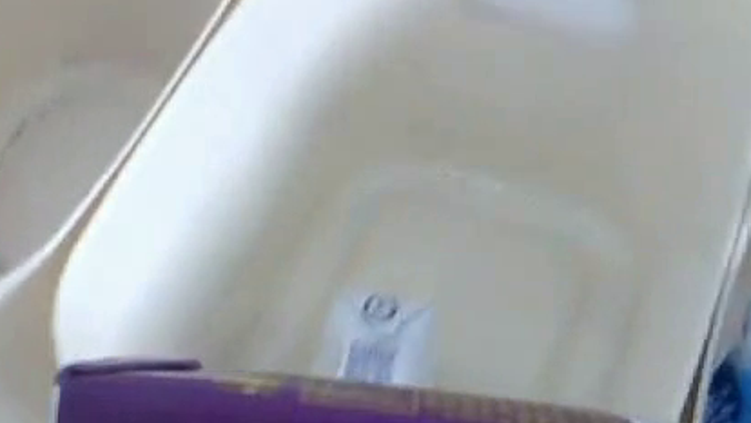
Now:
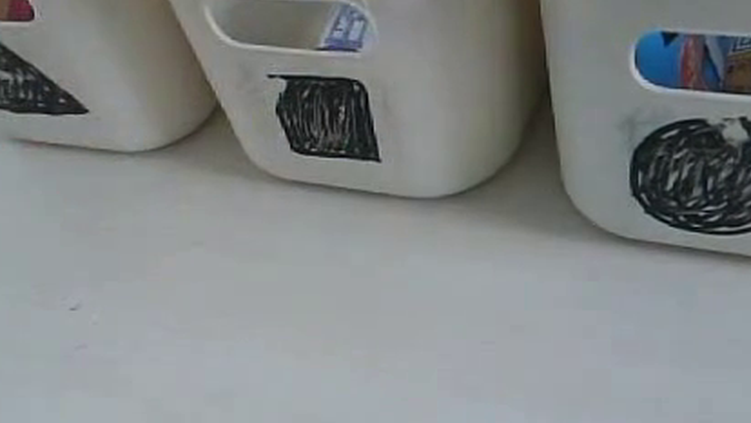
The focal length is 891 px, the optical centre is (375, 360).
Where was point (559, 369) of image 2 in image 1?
out of view
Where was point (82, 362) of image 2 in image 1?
out of view
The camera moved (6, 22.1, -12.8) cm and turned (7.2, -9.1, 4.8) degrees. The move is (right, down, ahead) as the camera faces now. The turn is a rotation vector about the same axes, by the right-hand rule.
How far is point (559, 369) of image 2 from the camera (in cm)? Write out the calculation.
Same point in image 1: out of view, so can't triangulate
Depth ≈ 38.2 cm
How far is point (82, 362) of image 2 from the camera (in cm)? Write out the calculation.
Same point in image 1: out of view, so can't triangulate
Depth ≈ 44.1 cm
